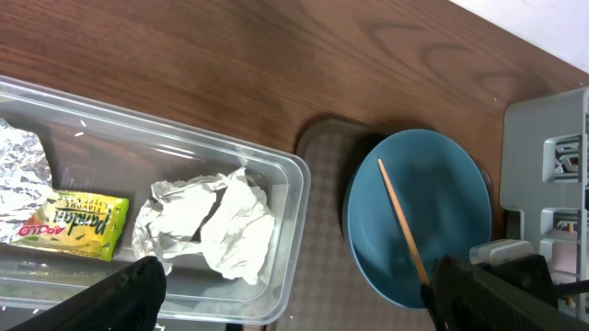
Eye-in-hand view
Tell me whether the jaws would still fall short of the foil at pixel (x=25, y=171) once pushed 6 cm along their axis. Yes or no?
yes
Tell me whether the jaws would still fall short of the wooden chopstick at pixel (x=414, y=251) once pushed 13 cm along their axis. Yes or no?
yes
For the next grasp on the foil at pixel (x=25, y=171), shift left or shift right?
left
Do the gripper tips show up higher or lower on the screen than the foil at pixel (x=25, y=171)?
lower
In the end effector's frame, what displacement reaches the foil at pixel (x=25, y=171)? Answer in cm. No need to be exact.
left 23, down 4, forward 15
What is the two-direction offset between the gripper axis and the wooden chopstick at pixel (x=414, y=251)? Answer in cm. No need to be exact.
right 14, down 18
